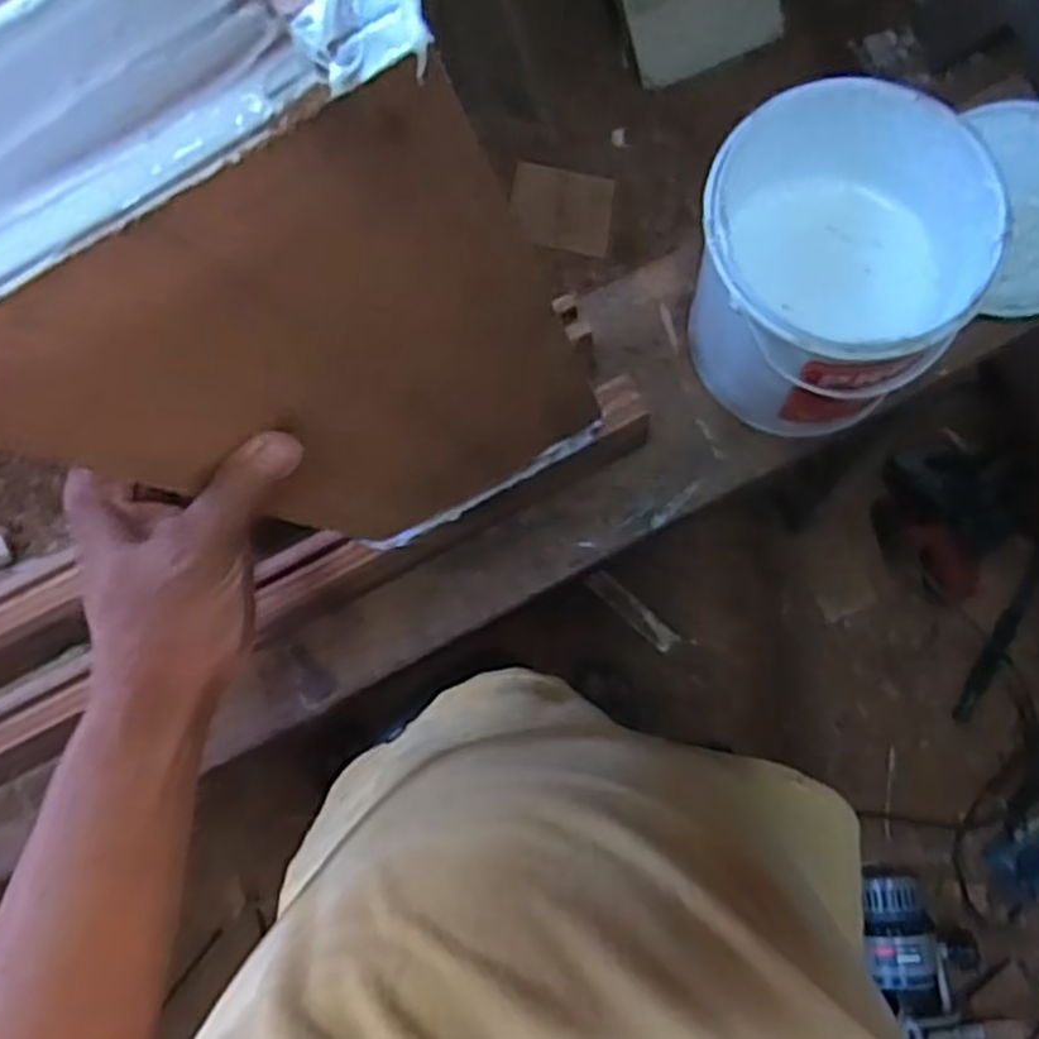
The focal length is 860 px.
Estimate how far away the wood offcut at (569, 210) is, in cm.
128.8
